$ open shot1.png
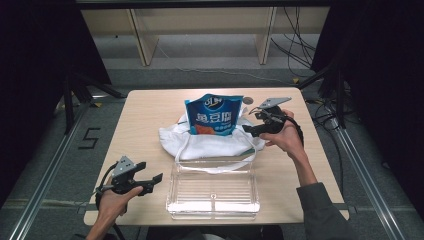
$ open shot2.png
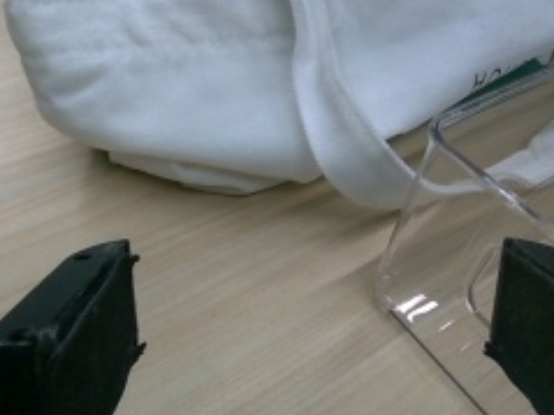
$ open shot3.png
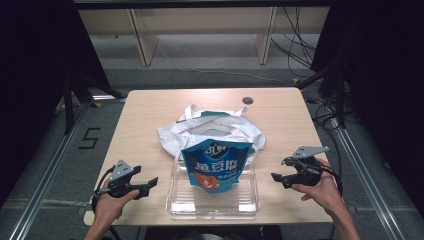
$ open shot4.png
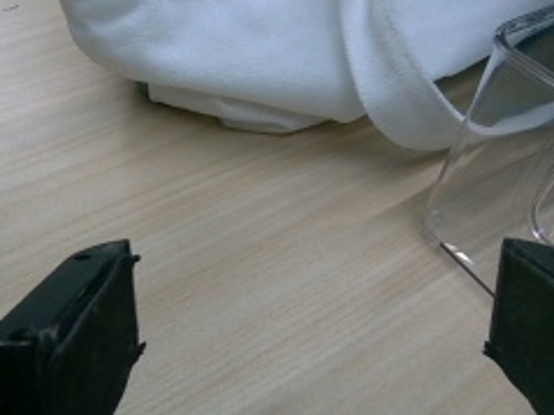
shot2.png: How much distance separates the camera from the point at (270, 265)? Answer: Maybe 203 mm.
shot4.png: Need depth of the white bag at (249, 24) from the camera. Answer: It's about 200 mm away.
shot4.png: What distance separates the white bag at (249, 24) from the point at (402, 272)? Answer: About 112 mm.
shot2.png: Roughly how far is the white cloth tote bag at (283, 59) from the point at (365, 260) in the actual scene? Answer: Around 90 mm, point to point.
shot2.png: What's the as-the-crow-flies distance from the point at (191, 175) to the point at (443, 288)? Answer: ~110 mm
